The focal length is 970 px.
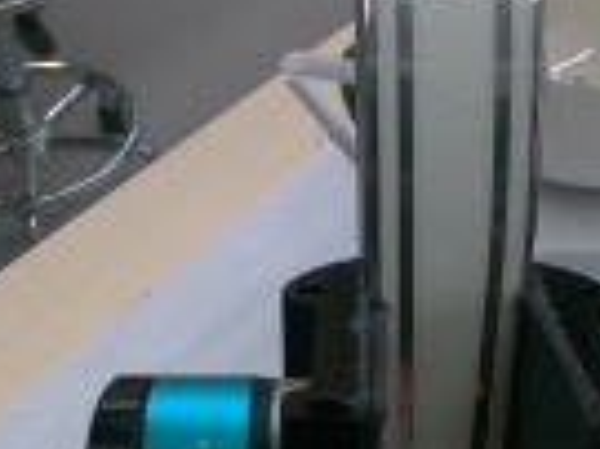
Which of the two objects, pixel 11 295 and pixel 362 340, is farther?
pixel 11 295

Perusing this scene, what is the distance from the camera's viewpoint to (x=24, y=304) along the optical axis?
0.47 m

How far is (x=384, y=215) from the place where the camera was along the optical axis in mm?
92

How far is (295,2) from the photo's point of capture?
1829 mm

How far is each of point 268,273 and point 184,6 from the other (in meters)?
1.47

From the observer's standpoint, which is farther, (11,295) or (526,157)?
(11,295)

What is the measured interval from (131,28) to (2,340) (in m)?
1.41

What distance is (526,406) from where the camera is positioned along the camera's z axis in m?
0.09

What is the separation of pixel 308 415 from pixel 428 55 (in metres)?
0.03

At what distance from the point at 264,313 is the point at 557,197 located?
14.8 cm

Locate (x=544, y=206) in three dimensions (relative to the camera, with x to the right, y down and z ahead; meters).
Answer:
(0.114, -0.008, 0.445)

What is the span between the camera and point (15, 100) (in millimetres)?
1306

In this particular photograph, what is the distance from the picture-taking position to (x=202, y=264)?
451 millimetres

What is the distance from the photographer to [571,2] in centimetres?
47.0

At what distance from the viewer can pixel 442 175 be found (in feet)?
0.30

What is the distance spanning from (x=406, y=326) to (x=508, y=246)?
0.01 meters

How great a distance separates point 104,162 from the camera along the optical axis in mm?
1380

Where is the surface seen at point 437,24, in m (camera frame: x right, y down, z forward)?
(0.013, -0.018, 0.088)

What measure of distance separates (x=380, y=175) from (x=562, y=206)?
1.219 ft

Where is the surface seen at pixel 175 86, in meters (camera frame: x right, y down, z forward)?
(-0.206, -0.228, 1.651)
